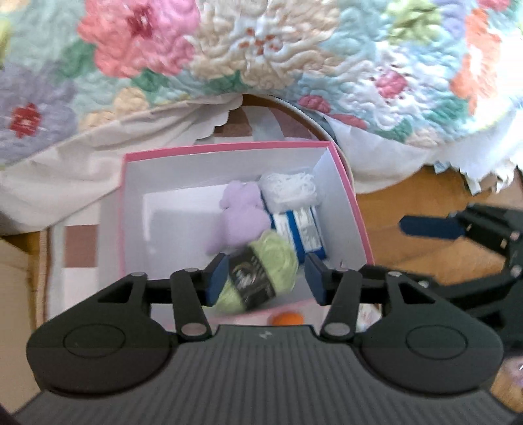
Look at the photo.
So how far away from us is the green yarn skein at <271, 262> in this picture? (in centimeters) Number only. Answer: 27.7
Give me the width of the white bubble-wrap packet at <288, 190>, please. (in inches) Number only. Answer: 2.2
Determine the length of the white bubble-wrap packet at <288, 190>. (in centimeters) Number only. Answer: 8.4
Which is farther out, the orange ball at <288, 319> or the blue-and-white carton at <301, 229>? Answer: blue-and-white carton
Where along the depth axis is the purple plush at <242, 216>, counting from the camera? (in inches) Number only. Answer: 13.1
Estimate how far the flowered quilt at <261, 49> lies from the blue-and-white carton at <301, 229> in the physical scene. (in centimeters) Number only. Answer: 25.5
